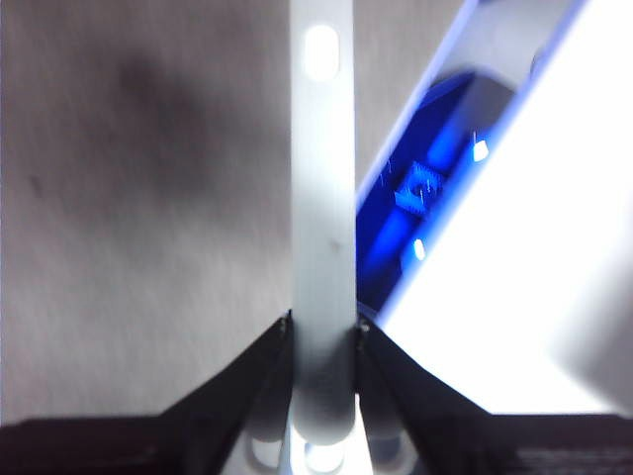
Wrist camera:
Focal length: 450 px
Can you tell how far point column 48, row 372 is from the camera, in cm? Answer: Around 24.9 cm.
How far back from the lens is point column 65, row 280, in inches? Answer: Around 9.6 in.
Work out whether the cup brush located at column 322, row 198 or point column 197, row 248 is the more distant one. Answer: Point column 197, row 248.
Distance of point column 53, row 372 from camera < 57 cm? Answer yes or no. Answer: Yes.
